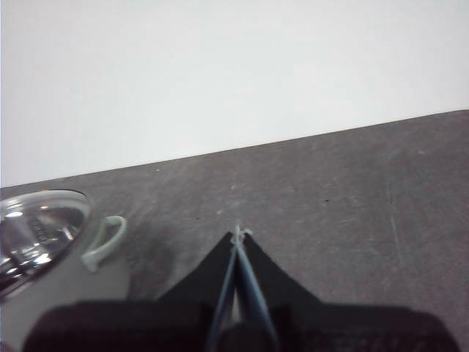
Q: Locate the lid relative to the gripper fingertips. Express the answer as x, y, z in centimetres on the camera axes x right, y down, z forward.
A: -26.8, 3.7, 31.3
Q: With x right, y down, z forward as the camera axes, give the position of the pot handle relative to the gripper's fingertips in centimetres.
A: -15.2, 5.7, 21.4
